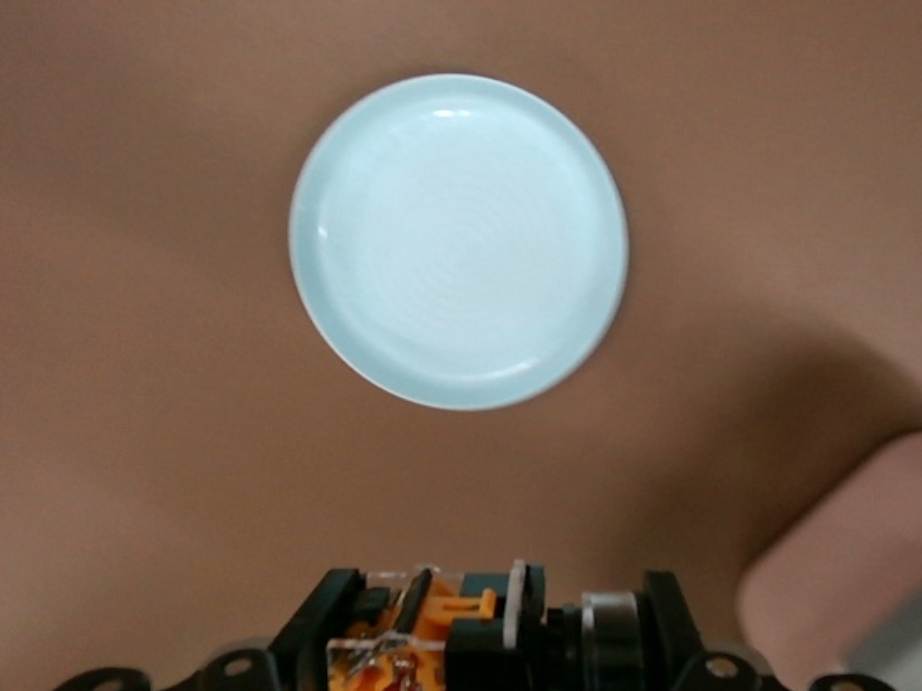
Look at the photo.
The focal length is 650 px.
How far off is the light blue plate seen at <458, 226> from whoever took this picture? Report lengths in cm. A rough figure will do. Around 37 centimetres
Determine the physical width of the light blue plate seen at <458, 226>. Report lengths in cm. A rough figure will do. Around 19 centimetres
